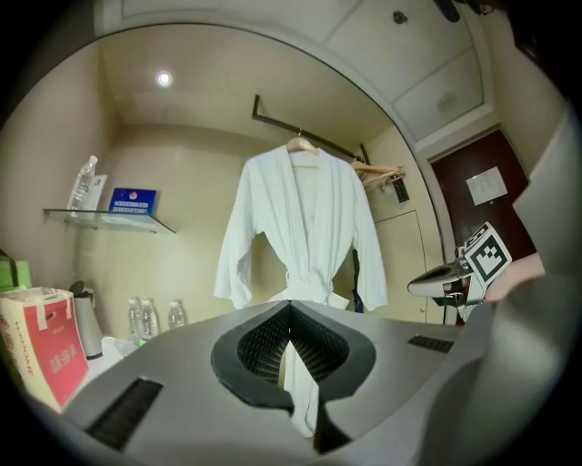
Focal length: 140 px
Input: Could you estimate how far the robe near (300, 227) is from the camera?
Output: approximately 17.6 in
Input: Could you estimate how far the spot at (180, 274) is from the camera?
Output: approximately 18.1 in
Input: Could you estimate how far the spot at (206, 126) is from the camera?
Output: approximately 25.0 in
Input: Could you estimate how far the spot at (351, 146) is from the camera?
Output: approximately 35.5 in
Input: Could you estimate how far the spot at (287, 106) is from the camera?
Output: approximately 23.4 in
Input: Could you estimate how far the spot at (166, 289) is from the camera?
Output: approximately 16.5 in
